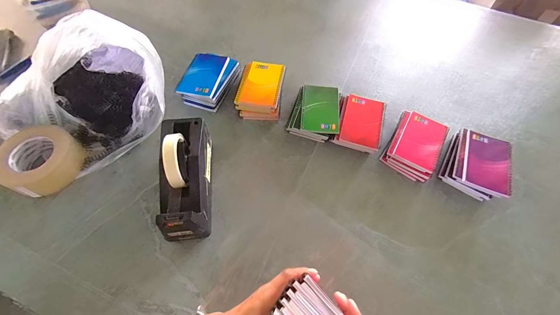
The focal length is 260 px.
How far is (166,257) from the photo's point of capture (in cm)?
44.6

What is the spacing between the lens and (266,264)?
0.444 m

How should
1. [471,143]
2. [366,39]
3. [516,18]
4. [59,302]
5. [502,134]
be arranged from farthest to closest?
1. [516,18]
2. [366,39]
3. [502,134]
4. [471,143]
5. [59,302]

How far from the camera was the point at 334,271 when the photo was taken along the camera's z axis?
0.446 metres

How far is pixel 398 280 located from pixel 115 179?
1.829 feet

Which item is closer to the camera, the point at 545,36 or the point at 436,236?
the point at 436,236

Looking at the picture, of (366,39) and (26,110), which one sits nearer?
(26,110)

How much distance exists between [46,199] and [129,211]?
17.2cm

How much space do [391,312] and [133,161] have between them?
55.3 cm

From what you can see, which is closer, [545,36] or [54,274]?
[54,274]

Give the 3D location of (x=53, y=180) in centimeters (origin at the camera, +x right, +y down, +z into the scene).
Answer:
(-44.8, 4.5, 51.1)

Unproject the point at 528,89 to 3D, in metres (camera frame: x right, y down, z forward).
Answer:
(0.657, -0.179, 0.685)

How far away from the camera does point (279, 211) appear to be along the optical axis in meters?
0.491

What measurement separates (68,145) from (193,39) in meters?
0.446

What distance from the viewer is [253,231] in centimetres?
47.1

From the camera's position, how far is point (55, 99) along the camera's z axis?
542mm

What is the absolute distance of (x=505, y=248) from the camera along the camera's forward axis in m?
0.468

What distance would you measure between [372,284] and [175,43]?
77.1 centimetres

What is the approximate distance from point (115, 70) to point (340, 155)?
572 millimetres

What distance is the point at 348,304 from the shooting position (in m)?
0.312

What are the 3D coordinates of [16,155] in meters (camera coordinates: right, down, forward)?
(-0.513, -0.005, 0.502)

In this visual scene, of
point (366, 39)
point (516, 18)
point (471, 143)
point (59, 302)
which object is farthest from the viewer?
point (516, 18)

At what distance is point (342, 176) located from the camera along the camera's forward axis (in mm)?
533
